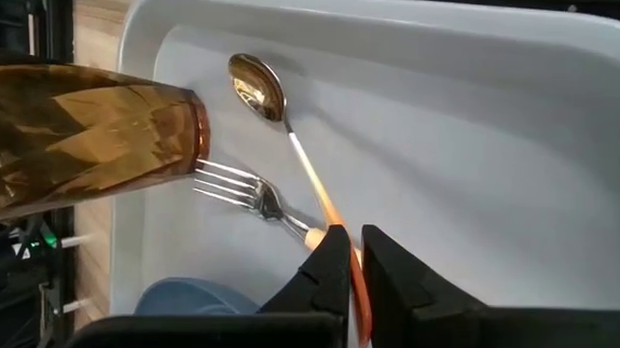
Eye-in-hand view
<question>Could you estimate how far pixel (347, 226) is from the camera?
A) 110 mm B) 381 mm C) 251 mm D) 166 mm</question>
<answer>D</answer>
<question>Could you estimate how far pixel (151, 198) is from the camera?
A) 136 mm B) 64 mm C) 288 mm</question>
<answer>C</answer>
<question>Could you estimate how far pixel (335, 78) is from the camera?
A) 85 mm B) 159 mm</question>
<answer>B</answer>
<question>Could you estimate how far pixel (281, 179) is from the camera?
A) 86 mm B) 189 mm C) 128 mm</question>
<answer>B</answer>
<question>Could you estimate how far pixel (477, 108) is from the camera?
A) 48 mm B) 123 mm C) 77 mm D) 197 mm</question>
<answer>B</answer>
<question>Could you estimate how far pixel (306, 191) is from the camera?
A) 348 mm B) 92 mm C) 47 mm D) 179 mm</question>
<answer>D</answer>
